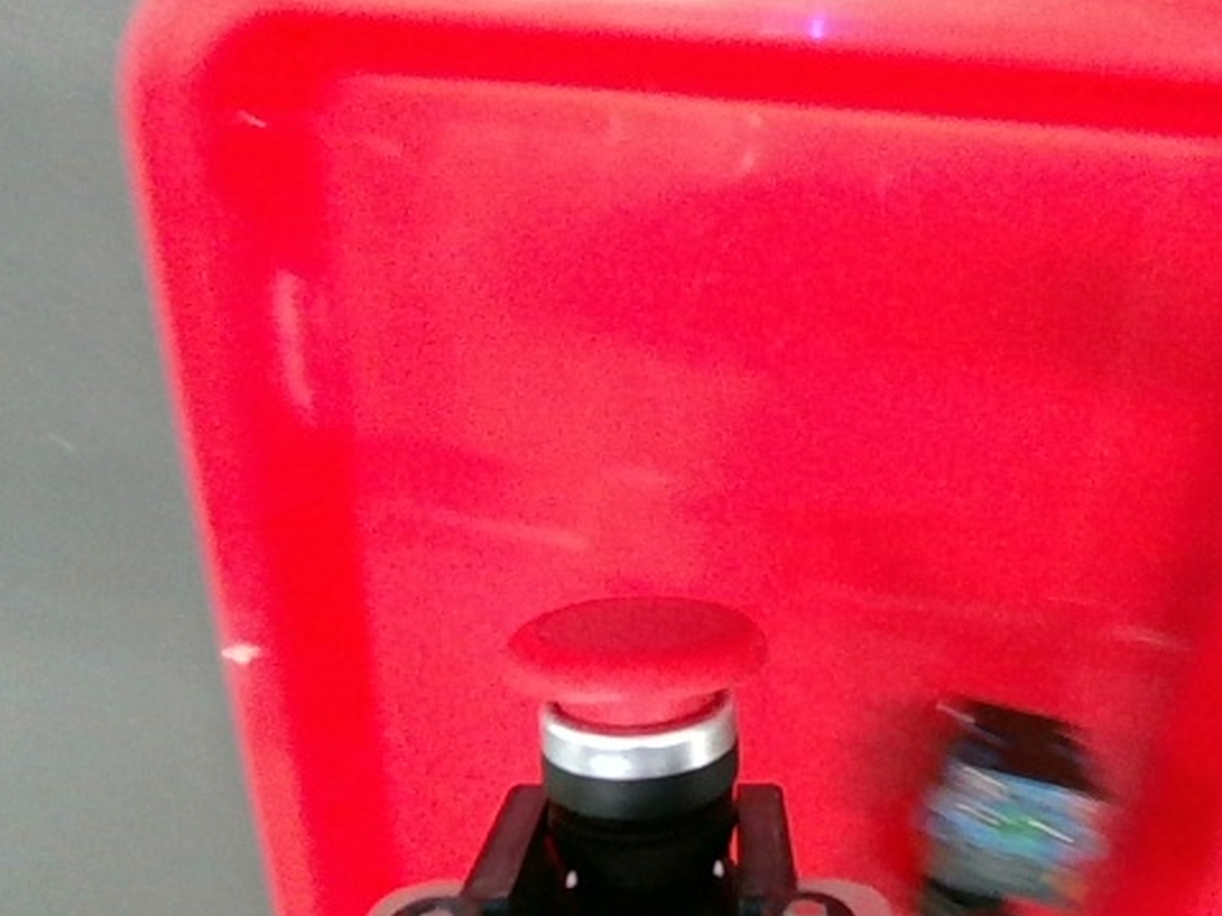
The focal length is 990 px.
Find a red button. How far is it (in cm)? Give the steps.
Location: (626, 664)
Edges: (511, 663), (761, 663)
Apparent size = 761 - 511 = 250 px
True size: about 4.0 cm
Distance = focal length * true size / apparent size = 990 * 4.0 / 250 = 15.8 cm
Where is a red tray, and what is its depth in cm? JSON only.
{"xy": [1021, 340], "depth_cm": 22.1}
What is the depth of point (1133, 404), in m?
0.225
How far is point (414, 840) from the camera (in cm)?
31.3
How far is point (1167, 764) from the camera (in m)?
0.259
